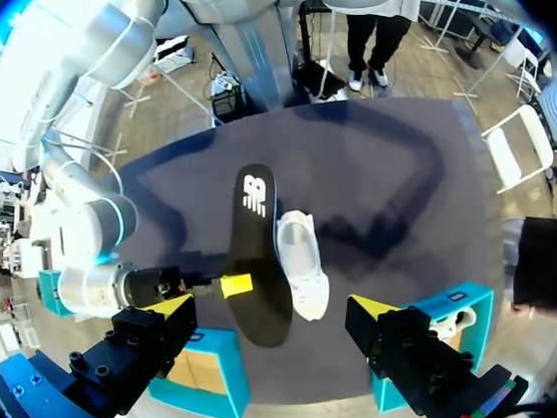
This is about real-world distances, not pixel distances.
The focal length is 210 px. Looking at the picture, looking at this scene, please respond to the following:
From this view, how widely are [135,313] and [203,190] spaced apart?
0.585 metres

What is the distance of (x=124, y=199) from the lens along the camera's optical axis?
0.343 m

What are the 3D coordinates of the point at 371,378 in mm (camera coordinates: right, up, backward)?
(307, -542, -465)

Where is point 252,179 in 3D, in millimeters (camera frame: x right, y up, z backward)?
(-36, 41, -290)

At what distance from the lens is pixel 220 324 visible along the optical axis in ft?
1.845

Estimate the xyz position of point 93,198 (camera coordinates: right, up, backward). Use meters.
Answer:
(-0.364, 0.026, -0.295)

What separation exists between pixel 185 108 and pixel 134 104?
0.873 m

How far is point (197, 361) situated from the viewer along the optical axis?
55.2 cm

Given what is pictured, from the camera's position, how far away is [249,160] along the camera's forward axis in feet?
1.988

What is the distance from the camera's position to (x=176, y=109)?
1613 mm

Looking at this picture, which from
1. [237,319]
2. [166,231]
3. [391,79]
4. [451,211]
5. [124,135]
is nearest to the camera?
[237,319]

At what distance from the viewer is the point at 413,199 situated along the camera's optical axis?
519mm

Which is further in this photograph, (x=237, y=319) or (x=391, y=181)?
(x=391, y=181)

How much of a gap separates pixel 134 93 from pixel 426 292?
9.898 feet

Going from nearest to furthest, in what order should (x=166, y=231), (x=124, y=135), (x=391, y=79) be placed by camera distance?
(x=166, y=231)
(x=391, y=79)
(x=124, y=135)

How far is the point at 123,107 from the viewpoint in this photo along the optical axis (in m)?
1.797

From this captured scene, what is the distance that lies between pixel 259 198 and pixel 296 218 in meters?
0.196

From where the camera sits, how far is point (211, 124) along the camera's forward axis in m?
1.516

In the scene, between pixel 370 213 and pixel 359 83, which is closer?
pixel 370 213

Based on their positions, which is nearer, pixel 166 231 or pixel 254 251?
pixel 254 251

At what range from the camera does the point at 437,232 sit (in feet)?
1.621

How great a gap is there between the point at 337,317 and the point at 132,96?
9.293 feet

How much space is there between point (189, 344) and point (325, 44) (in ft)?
7.342
